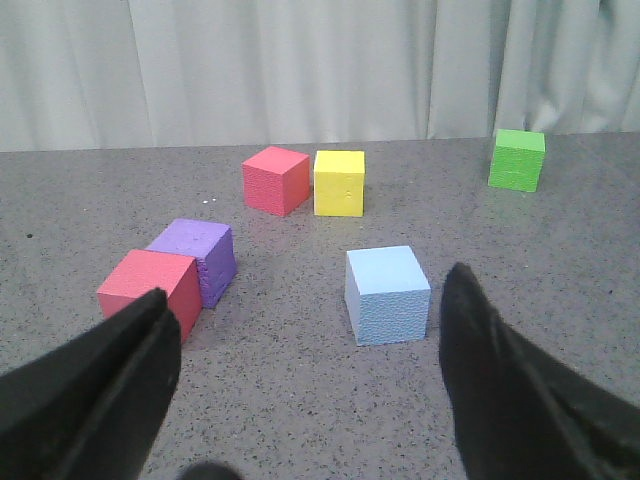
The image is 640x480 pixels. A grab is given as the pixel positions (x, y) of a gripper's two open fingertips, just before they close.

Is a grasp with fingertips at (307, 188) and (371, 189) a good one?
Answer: Yes

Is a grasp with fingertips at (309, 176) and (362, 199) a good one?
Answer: No

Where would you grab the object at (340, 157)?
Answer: [[307, 182], [372, 183]]

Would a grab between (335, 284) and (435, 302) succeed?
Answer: Yes

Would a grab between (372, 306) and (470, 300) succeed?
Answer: No

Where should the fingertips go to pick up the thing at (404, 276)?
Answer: [[335, 292], [434, 300]]

